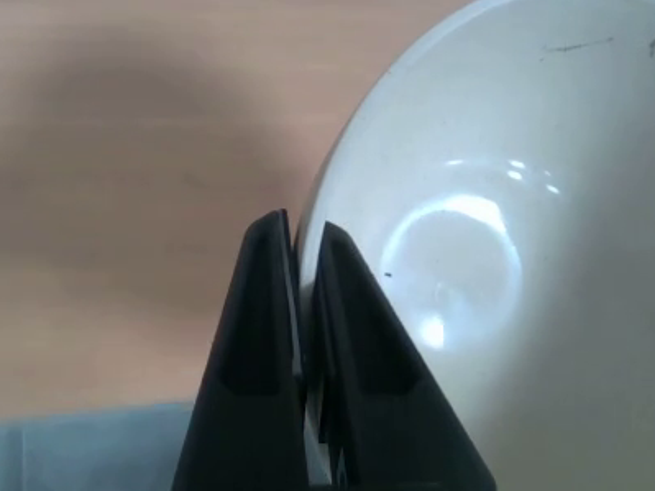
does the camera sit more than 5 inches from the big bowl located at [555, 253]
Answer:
yes
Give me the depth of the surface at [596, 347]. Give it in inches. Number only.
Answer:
7.1
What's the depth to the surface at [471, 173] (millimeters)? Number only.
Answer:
175
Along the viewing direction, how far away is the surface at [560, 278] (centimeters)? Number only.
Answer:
18.5
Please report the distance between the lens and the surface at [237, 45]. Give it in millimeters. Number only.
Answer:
323
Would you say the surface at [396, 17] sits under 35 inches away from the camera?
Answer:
yes
